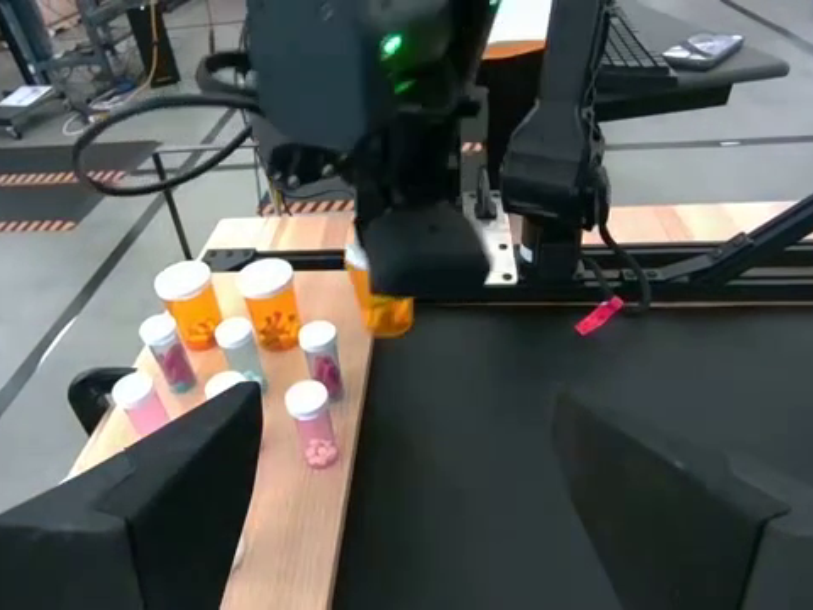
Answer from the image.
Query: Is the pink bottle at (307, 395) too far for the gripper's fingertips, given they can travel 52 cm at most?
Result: Nope
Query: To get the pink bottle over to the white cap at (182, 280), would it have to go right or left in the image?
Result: Left
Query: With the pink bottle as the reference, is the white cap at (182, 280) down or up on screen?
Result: Up
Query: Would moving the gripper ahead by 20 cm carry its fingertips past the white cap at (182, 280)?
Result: Nope
